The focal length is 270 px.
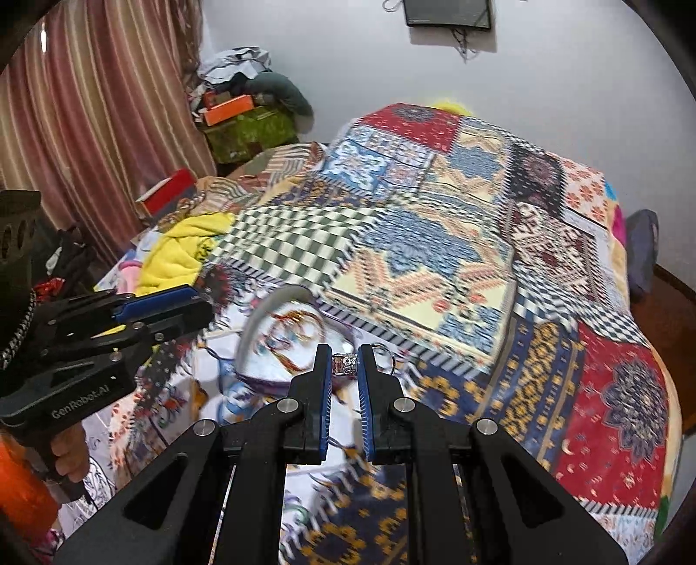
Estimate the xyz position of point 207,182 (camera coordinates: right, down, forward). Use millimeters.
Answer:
(-518, -413, 908)

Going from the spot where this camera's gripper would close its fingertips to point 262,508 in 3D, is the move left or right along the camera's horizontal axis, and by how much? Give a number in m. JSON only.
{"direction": "left", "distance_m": 0.018}

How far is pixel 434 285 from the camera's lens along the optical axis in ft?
0.78

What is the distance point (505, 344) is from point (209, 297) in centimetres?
32.2

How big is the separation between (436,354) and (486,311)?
0.06 meters

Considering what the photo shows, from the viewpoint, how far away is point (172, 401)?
20.8 centimetres

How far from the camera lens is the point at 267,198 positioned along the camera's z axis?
580 millimetres

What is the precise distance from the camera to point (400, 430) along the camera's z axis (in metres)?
0.07

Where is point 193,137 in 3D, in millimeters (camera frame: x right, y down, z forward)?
(-976, -997, 1394)

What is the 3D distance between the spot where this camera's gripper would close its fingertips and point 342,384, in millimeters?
99

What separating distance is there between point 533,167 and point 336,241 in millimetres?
509

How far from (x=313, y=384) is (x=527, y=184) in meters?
0.58

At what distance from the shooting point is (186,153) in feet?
4.68

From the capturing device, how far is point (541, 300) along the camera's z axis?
0.24m

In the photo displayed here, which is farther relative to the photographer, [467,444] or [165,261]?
[165,261]

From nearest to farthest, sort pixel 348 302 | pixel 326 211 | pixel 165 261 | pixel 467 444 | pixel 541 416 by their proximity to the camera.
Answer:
pixel 467 444, pixel 541 416, pixel 348 302, pixel 326 211, pixel 165 261

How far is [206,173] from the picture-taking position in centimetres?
158.4

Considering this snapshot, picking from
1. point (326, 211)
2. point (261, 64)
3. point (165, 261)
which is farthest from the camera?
point (261, 64)

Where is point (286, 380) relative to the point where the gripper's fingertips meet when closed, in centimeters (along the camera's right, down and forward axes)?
(-4.2, 3.6, 6.8)

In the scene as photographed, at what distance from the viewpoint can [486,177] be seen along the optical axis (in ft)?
1.55

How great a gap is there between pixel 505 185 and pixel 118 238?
1904 mm

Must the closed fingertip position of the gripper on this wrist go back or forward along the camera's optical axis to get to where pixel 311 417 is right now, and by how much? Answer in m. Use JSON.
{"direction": "back", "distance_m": 0.052}

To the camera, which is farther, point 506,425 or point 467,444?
point 506,425

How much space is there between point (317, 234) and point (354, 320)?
0.366ft

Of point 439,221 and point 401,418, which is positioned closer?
point 401,418

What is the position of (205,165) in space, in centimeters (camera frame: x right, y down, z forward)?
(-92.3, -84.0, 154.6)

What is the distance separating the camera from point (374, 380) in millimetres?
94
